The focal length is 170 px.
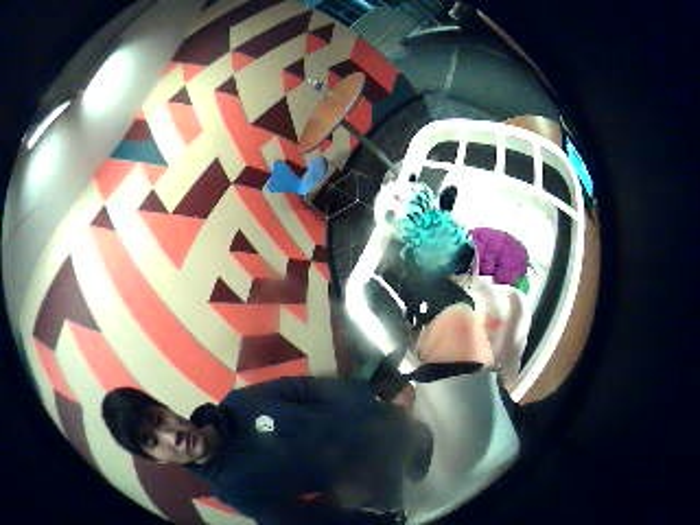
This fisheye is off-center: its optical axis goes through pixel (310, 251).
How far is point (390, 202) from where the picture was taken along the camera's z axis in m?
0.262
